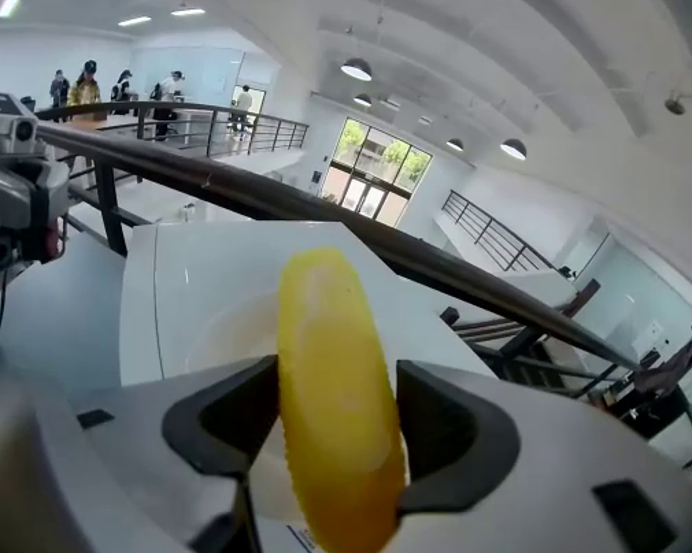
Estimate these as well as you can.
> In terms of depth, which comes first from the camera: point (355, 130) or point (208, 344)?
point (208, 344)
> How far does the plate at (202, 326) sit from point (355, 130)? (in millimeters) No need to be exact. Just the number.
7485
> Give me the range from the camera to the plate at (202, 326). (in millimeters) No need to be exact. Just the number.
128
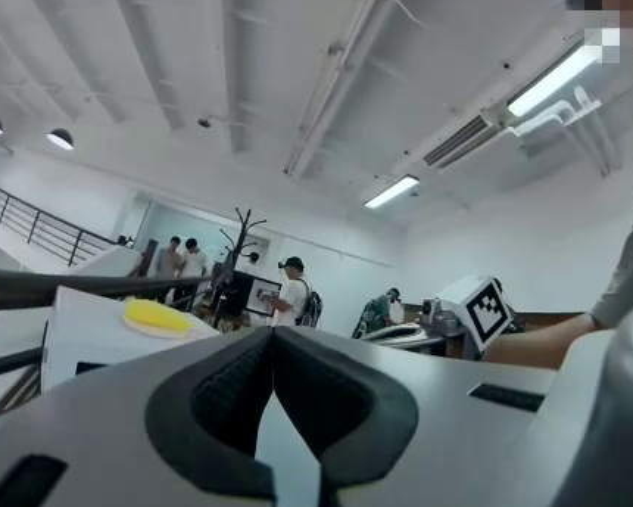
> In terms of depth, which comes first from the camera: point (174, 58) or the corn cob at (156, 317)?
corn cob at (156, 317)
> How far does point (246, 105) sit from the corn cob at (156, 317)? (in millimeters) No need to be exact. Just the number.
3434
> Give me the range from the camera to point (146, 271). (in millimeters) No need to be exact. Just the number.
3320
